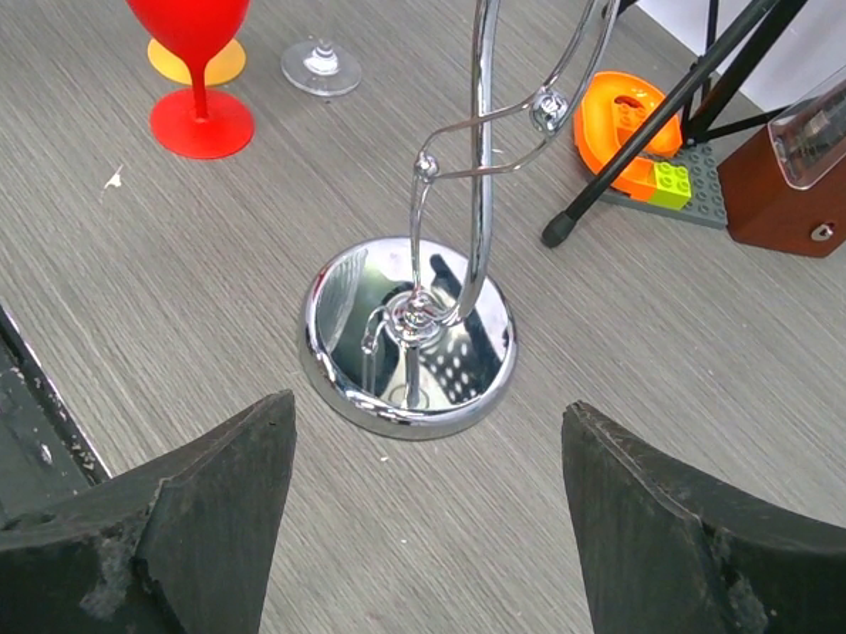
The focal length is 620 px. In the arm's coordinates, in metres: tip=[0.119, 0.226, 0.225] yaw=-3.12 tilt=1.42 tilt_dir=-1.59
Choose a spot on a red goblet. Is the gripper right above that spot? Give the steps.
Red goblet: at (204, 127)
Spot straight below the gripper: (345, 575)
Offset right in the picture ≈ -0.130 m
Offset up in the picture ≈ 0.314 m
Picture right, in the arm's axes = (cos(yaw), sin(yaw)) = (cos(-3.12), sin(-3.12)) = (-1.000, -0.022)
Picture up, in the arm's axes = (-sin(yaw), cos(yaw)) = (0.022, -1.000)
Move = offset right × picture right + offset up × picture up = -0.130 × (-1.000, -0.022) + 0.314 × (0.022, -1.000) = (0.137, -0.311) m
Goal = tip + move = (0.119, 0.226) + (0.137, -0.311) = (0.256, -0.085) m
Distance to move = √(0.137² + (-0.311)²) = 0.340 m
Lined up (within 0.02 m)? 0.340 ≥ 0.02, so no
